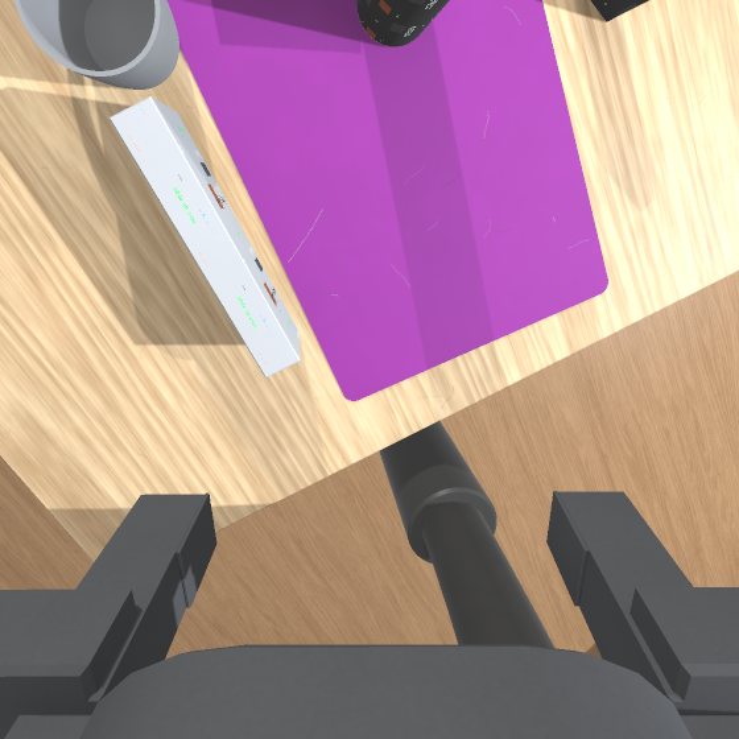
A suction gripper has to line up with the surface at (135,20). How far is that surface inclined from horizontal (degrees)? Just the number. 0
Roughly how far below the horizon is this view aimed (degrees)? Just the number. 69
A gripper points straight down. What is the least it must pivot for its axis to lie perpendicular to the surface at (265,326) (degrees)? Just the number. 0
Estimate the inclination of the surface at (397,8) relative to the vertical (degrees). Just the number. 0
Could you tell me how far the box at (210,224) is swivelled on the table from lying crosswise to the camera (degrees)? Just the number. 64
